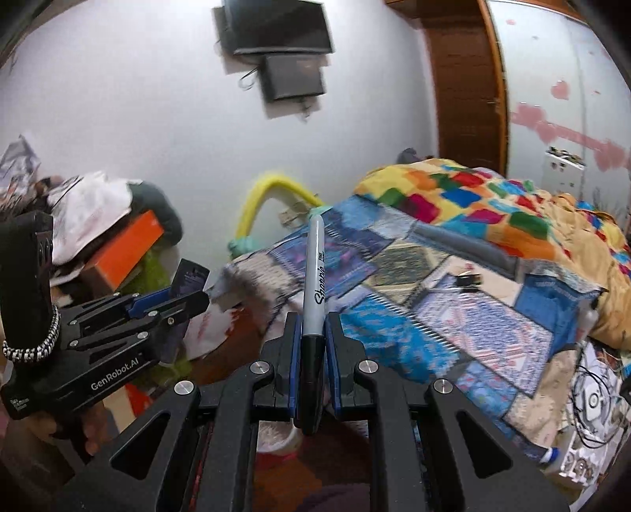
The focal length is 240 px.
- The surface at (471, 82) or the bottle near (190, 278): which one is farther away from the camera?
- The surface at (471, 82) sits farther back.
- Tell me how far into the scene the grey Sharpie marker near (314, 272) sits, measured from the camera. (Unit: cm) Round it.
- Depth: 14 centimetres.
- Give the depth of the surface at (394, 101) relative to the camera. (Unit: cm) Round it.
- The camera is 181 centimetres from the surface at (394, 101).
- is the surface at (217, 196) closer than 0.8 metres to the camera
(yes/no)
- no
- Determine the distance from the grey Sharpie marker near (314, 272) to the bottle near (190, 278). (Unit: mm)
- I'd say 96 millimetres.
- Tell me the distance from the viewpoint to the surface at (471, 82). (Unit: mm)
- The camera is 1642 millimetres from the surface at (471, 82).
